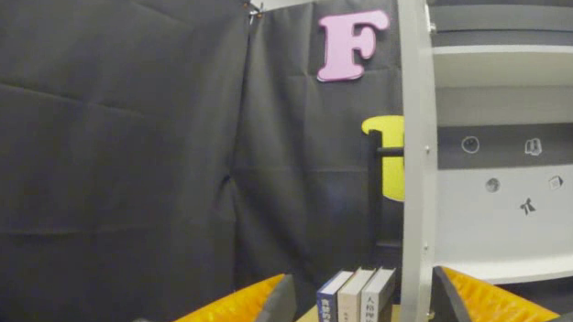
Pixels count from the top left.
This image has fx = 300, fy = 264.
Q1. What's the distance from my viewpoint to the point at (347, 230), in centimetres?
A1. 63.8

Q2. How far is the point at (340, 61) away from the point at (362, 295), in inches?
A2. 21.4

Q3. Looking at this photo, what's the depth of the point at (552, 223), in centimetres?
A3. 32.5

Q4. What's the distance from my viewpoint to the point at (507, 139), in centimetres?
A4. 36.5

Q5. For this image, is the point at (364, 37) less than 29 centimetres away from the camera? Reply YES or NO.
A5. NO.

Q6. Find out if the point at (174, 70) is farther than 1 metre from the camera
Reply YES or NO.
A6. NO.

